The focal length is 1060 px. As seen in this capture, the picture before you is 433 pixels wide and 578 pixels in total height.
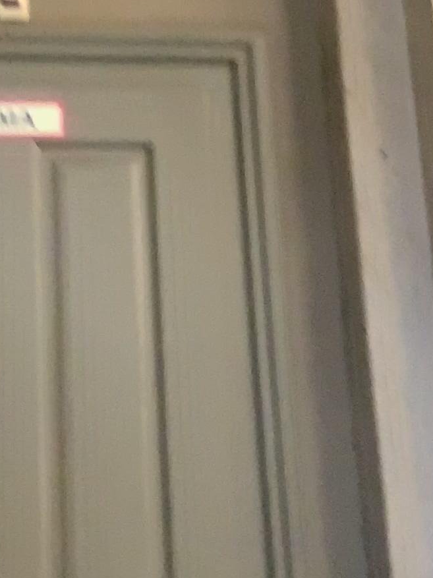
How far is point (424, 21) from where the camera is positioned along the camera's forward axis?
8.88 feet

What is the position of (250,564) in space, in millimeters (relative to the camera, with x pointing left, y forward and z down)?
(-80, 2553, 653)

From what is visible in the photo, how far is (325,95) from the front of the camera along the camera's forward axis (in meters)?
2.86

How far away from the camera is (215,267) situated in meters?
2.65

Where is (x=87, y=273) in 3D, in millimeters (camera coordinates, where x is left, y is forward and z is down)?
(318, 2602, -39)

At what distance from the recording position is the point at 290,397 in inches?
104

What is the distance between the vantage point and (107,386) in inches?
100

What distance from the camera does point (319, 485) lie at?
2.68 meters

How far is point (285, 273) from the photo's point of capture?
2.75 meters

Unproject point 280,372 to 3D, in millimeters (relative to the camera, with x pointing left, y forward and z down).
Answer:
(-157, 2647, 204)

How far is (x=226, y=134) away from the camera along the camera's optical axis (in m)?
2.73

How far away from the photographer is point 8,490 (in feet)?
8.04
